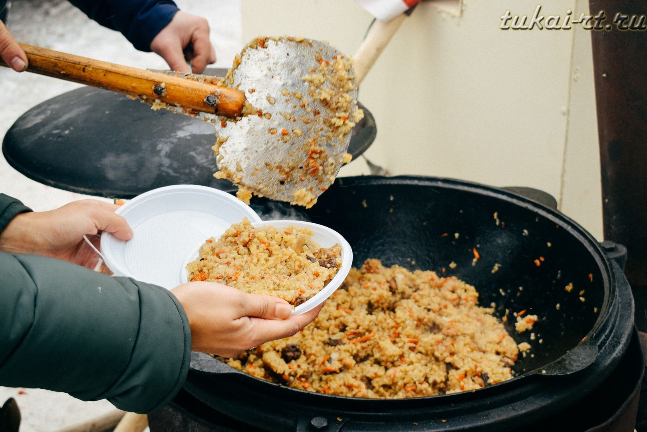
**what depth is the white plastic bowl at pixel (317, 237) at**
106.1 cm

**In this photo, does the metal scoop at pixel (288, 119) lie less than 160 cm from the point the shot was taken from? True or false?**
true

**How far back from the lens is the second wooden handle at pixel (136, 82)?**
96.6 cm

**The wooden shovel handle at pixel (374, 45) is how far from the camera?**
146.0 cm

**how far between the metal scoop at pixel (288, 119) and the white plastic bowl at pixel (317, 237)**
16.2 cm

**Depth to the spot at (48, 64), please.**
96.1 cm

